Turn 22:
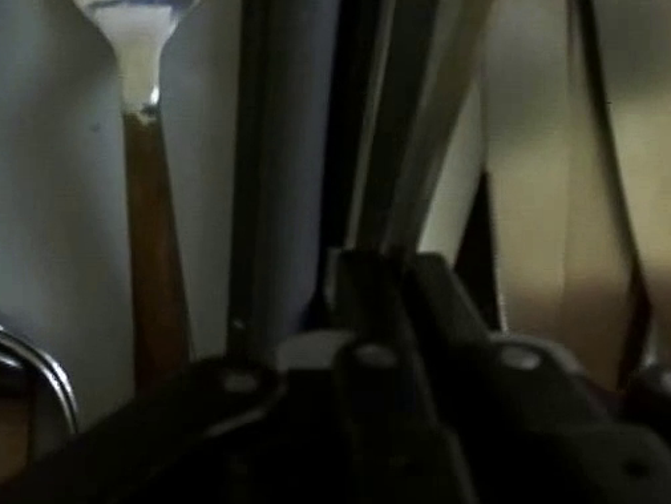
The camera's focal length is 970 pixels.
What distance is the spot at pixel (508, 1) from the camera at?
Around 18.5 cm
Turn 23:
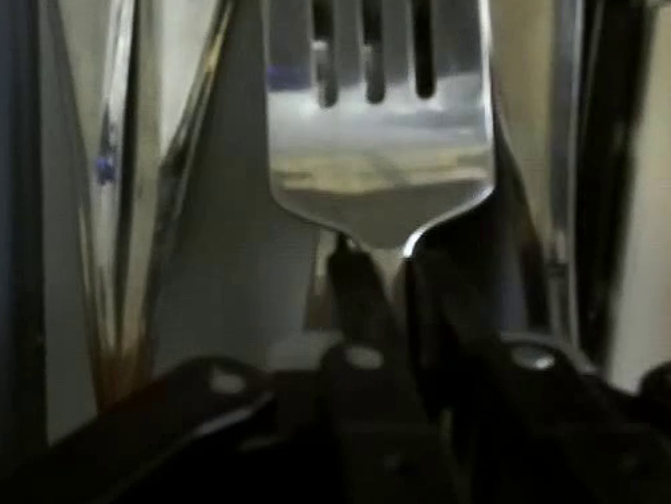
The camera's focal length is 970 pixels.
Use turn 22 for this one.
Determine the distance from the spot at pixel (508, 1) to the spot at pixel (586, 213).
Around 4.6 cm
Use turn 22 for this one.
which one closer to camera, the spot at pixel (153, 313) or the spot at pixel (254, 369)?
The spot at pixel (254, 369)
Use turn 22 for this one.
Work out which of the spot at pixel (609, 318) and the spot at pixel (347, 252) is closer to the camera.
The spot at pixel (347, 252)
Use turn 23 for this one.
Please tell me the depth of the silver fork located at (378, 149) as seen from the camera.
Around 16.8 cm
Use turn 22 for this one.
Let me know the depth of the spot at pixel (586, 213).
Around 20.3 cm
